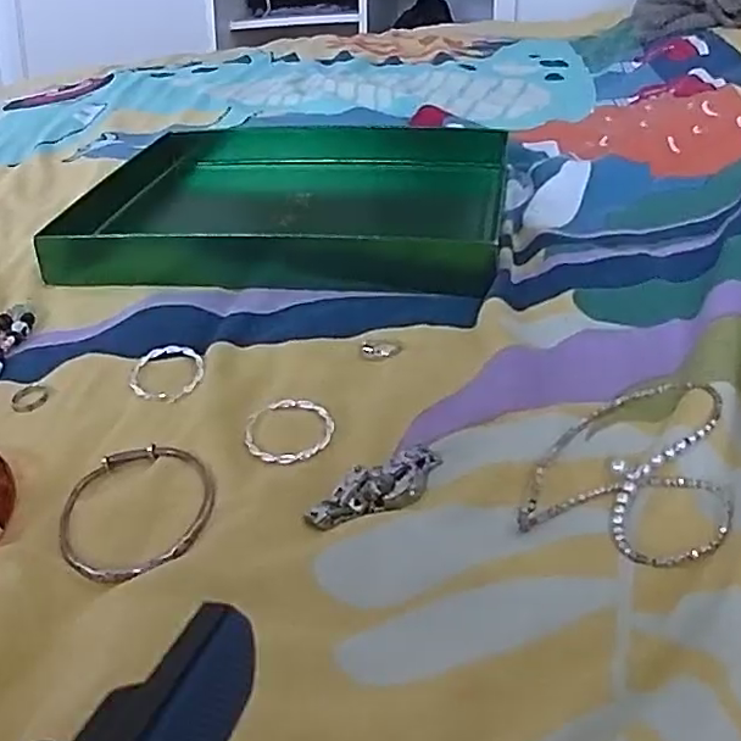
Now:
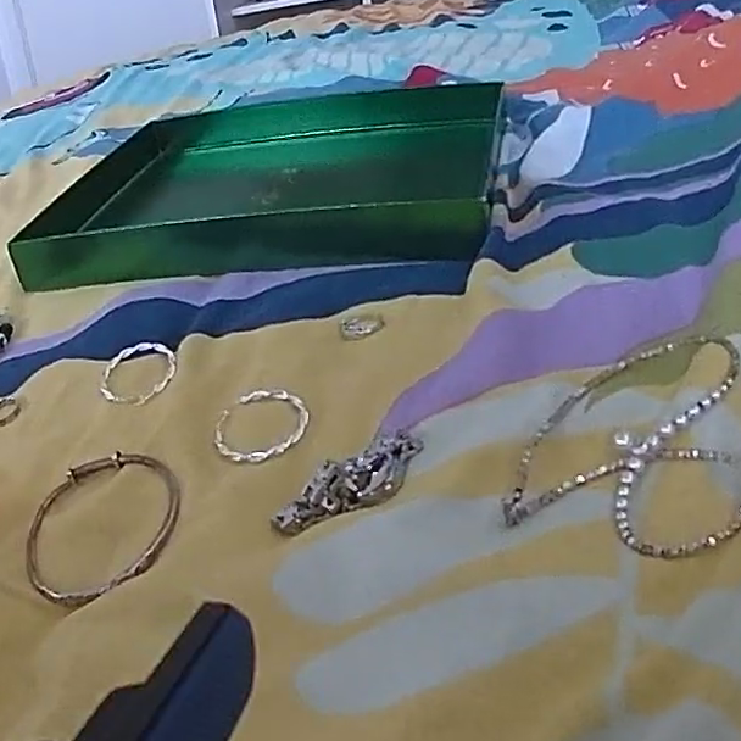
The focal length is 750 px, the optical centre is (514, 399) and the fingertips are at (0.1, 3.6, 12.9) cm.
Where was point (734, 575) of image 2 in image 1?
[716, 582]
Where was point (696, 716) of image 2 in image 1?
[686, 693]
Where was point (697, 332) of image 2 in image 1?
[684, 378]
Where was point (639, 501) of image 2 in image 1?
[633, 518]
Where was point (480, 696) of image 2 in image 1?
[502, 672]
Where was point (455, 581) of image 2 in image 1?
[476, 577]
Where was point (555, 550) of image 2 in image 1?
[563, 555]
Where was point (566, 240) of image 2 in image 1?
[567, 287]
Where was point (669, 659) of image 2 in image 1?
[663, 648]
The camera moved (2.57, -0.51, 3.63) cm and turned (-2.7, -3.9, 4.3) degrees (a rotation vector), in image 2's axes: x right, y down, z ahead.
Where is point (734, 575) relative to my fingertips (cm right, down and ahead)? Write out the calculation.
Match in image 1: (716, 582)
Lens distortion: small
Without the rotation = (716, 582) rotated by (2.7, 3.9, -4.3) degrees = (782, 531)
Parallax in x = 782 - 734 = 48 px
Pixels from centre = 782 - 514 = 268 px
Depth = (focal length × move right - pixels from centre × move ahead) / parallax = (750 × 2.57 - 268 × 3.63) / 48 = (1927.5 - 972.84) / 48 = 954.66 / 48 = 19.9 cm
Right of the camera ≈ 6.1 cm
Down from the camera ≈ 4.9 cm
Offset = (right, down, depth) - fingertips = (6.1, 4.9, 19.9) - (0.1, 3.6, 12.9) = (6.0, 1.3, 7.0) cm
Between the fingers? no
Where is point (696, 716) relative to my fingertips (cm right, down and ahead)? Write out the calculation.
Match in image 1: (686, 693)
Lens distortion: large, but it has little effect on this depth
Without the rotation = (686, 693) rotated by (2.7, 3.9, -4.3) degrees = (758, 643)
Parallax in y = 643 - 716 = -73 px
Pixels from centre = 643 - 399 = 244 px
Depth = (focal length × move down - pixels from centre × move ahead) / parallax = (750 × (-0.51) - 244 × 3.63) / (-73) = (-382.5 - 885.72) / (-73) = -1268.22 / (-73) = 17.4 cm
Right of the camera ≈ 4.6 cm
Down from the camera ≈ 8.0 cm
Offset = (right, down, depth) - fingertips = (4.6, 8.0, 17.4) - (0.1, 3.6, 12.9) = (4.5, 4.4, 4.5) cm
Between the fingers? no
